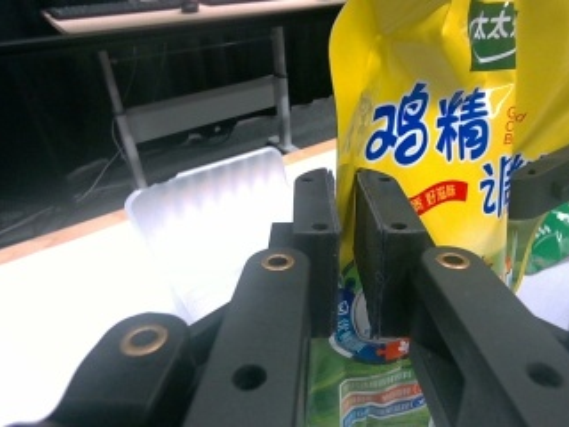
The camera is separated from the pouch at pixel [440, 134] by 5 inches.
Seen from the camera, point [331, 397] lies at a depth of 5 inches.
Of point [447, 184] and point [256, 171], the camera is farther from point [256, 171].
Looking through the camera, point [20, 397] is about 10 inches away.
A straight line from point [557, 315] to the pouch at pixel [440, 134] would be 9 inches long.
